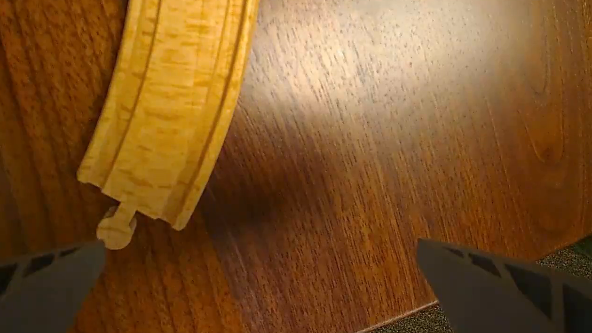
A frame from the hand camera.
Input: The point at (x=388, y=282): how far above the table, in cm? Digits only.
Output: 0.0
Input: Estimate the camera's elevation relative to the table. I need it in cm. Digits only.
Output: 15.9
